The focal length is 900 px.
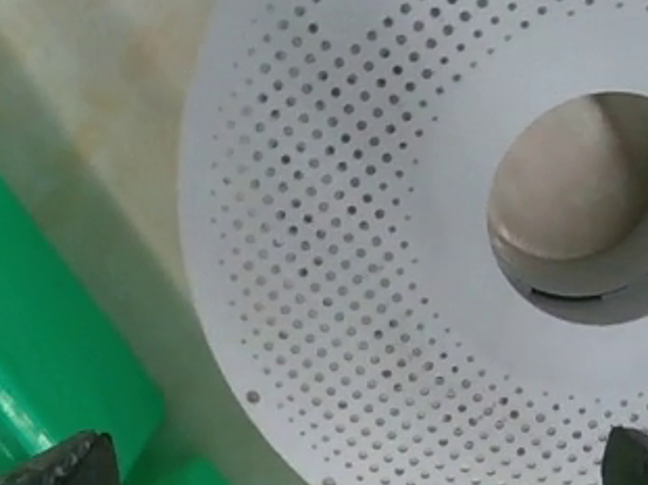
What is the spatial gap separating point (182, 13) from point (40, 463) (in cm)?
17.7

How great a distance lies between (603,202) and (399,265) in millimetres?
89

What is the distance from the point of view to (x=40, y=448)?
218 millimetres

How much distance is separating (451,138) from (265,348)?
0.067 metres

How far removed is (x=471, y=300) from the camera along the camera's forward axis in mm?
213

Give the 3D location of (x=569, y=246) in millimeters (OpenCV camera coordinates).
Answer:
(76, 1, 273)

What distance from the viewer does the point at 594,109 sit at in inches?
10.35

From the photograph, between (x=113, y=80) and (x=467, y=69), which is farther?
(x=113, y=80)

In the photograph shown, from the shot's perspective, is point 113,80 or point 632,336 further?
point 113,80

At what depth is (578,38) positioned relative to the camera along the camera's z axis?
0.645 ft

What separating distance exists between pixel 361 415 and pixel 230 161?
69 mm

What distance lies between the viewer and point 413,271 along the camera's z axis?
21.2 centimetres

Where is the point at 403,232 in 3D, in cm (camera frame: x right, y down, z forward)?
(1.9, -0.2, 21.0)

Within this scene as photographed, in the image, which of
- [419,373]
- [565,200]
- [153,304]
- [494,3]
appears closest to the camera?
[494,3]

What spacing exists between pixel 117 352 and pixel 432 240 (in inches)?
4.84

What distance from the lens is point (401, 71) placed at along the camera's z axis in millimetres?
202

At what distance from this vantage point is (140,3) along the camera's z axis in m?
0.270

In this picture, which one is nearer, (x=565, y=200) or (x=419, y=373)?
(x=419, y=373)

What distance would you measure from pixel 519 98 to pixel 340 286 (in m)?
0.060

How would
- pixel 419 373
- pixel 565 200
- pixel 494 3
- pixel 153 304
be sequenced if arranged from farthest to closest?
pixel 153 304 > pixel 565 200 > pixel 419 373 > pixel 494 3

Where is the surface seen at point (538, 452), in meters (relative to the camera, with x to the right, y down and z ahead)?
(0.054, 0.053, 0.220)

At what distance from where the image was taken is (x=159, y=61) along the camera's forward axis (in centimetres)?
27.3

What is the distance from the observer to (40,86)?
0.279 m
